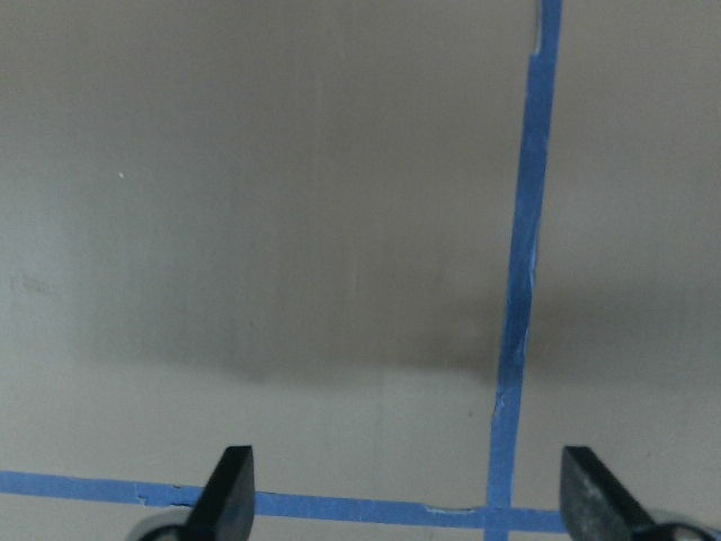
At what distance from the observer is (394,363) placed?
0.696 ft

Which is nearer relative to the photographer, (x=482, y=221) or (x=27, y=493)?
(x=482, y=221)

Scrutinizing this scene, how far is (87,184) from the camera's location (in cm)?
20.8

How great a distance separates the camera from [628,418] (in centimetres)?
21.2

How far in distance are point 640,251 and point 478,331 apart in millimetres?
70

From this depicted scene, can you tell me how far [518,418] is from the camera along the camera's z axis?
213mm

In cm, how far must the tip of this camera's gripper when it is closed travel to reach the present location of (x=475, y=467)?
7.0

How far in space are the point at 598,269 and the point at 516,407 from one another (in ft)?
0.210

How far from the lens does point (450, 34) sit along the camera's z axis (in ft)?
0.640

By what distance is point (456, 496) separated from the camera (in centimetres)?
21.9

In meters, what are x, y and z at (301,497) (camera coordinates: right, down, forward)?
(-0.027, 0.097, 0.221)

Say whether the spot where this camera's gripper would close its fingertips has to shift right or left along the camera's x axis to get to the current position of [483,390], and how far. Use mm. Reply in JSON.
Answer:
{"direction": "right", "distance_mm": 36}

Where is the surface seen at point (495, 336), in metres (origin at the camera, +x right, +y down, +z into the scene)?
(0.052, 0.027, 0.209)

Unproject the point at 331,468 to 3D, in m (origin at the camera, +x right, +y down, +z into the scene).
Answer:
(-0.014, 0.083, 0.219)

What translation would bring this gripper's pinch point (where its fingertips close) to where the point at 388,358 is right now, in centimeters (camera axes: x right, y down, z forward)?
(-0.3, -2.2, 5.2)

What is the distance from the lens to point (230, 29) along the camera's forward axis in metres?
0.199

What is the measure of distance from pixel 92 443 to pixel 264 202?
0.127m

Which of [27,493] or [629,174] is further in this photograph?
[27,493]

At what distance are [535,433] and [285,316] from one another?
113 millimetres

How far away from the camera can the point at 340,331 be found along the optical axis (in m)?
0.211

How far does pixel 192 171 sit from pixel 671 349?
0.668 ft

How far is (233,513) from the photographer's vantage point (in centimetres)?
12.5

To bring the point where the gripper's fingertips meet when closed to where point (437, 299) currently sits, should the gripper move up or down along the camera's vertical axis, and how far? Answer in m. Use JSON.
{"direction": "up", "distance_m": 0.047}

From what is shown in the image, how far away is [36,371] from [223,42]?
0.156m
